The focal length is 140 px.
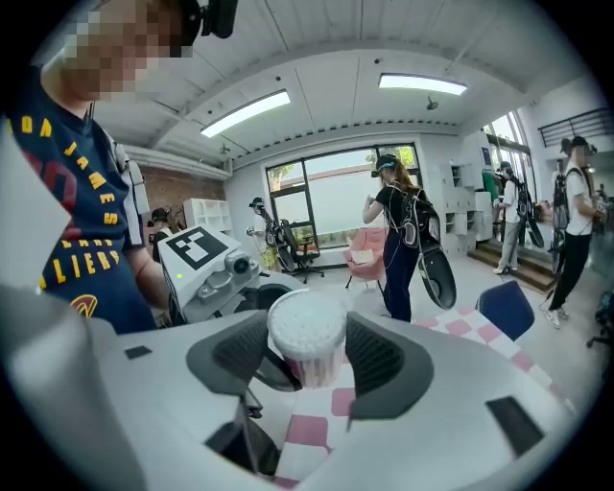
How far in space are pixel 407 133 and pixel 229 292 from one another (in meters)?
3.865

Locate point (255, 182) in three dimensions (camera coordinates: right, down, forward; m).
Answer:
(-1.212, -1.416, 3.184)

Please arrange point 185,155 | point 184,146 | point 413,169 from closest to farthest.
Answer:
point 184,146, point 185,155, point 413,169

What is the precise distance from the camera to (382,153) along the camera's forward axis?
2732 mm

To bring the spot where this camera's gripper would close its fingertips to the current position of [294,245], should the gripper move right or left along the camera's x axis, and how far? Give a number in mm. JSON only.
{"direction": "left", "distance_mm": 244}

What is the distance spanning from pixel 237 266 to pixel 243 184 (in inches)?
146.31

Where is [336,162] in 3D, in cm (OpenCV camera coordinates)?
(66.7, -181.6, 301.3)

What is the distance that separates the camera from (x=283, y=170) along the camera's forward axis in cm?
326.9

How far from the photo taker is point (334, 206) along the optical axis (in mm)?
3214

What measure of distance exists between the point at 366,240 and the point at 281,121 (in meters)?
2.507

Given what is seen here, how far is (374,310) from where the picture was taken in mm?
1645

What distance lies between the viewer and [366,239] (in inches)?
91.75

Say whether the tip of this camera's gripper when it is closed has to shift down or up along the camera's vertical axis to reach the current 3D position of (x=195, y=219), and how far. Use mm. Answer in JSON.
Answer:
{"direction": "up", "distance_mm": 473}

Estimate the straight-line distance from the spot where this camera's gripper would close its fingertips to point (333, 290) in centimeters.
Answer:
236.1

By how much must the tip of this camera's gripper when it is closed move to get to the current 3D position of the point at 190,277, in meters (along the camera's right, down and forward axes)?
(-0.098, -0.021, 0.002)

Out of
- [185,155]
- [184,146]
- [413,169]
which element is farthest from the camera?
[413,169]

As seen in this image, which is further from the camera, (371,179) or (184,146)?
(371,179)

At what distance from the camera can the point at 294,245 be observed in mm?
2818

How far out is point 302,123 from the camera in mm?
2185

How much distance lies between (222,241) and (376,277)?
204.2 centimetres

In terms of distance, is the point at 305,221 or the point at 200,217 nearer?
the point at 200,217

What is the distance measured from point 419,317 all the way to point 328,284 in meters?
1.522

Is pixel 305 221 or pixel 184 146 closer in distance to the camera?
pixel 184 146

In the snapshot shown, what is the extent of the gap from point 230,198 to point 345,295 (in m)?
3.431

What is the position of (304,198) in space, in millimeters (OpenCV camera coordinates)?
(-54, -1045, 3319)

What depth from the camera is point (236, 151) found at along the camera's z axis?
267.6 cm

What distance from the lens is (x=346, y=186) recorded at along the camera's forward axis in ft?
10.084
